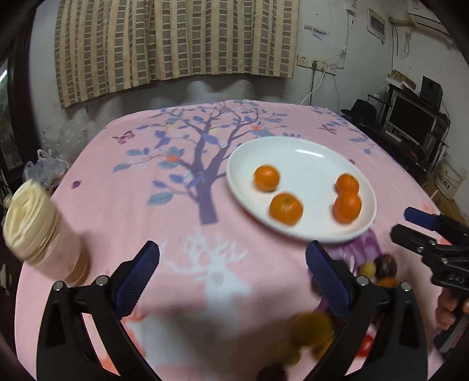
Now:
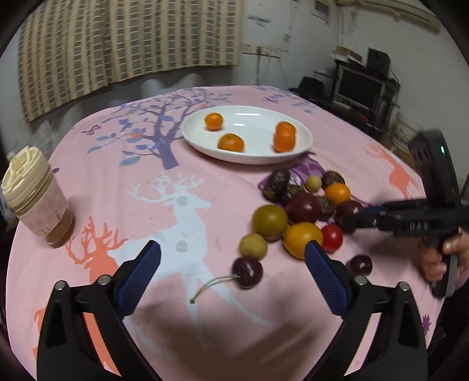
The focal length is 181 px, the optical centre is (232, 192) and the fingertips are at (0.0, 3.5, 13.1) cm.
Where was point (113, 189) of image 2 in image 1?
[136, 239]
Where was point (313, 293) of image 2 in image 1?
out of view
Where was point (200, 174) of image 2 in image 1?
[243, 244]
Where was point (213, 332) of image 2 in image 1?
out of view
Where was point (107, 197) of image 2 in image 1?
[129, 248]
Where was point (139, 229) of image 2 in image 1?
[163, 306]
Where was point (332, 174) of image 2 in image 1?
[387, 260]
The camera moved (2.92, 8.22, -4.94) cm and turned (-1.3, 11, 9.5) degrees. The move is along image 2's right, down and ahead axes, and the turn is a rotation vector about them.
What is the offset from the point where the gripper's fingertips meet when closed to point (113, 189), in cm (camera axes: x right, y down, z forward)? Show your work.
Match in image 1: (136, 239)
Lens distortion: too large to triangulate
Depth by eye ≈ 22.8 cm
Right of the camera ≈ -17.7 cm
Down from the camera ≈ -0.5 cm
From the fingertips = (right, down, depth) - fingertips = (-17.7, -0.5, 22.8) - (0.0, 3.5, 13.1) = (-17.7, -4.0, 9.7) cm
Between the fingers? no
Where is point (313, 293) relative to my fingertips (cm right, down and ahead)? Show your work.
Match in image 1: out of view, so can't triangulate
Depth by eye ≈ 14.0 cm
Right of the camera ≈ 7.8 cm
Down from the camera ≈ 9.5 cm
From the fingertips = (right, down, depth) - fingertips = (7.8, 9.5, 14.0) - (0.0, 3.5, 13.1) = (7.8, 6.0, 0.9) cm
Between the fingers? no
